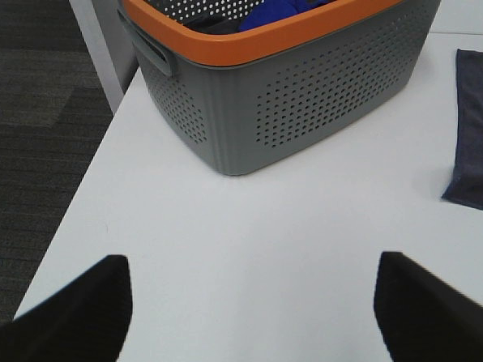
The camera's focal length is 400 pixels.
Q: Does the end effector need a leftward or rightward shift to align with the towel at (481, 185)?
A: Right.
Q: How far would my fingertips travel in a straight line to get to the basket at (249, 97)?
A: Roughly 11.0 in.
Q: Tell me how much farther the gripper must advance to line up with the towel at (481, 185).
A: Roughly 12.3 in.
